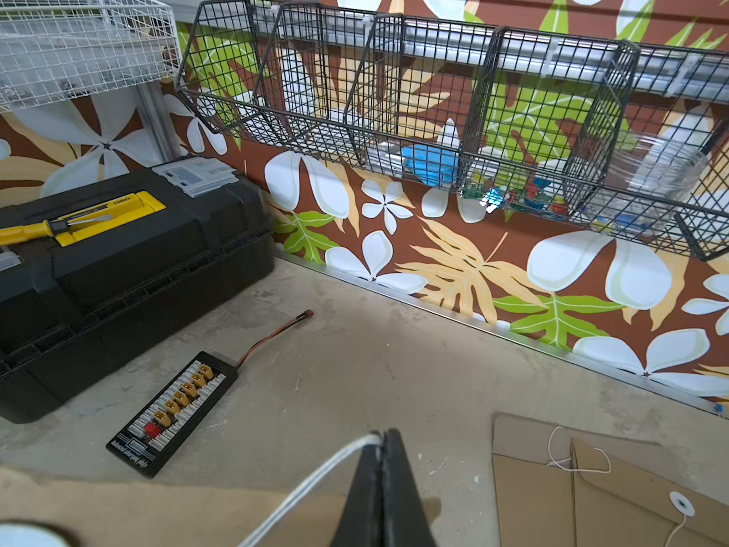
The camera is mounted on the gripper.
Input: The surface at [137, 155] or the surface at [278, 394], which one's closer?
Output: surface at [278, 394]
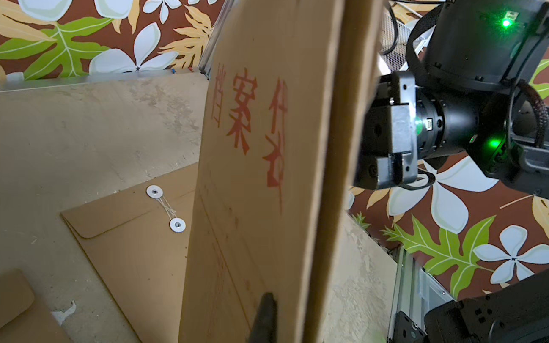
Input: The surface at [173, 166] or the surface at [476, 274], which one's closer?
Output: surface at [173, 166]
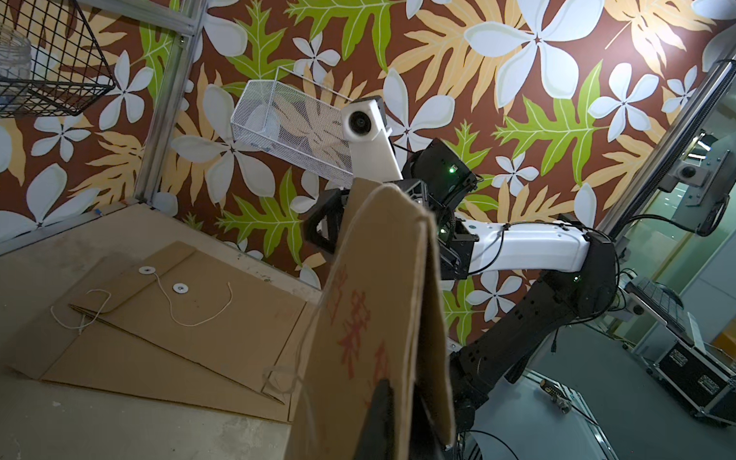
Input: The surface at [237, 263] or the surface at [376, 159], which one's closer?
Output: surface at [376, 159]
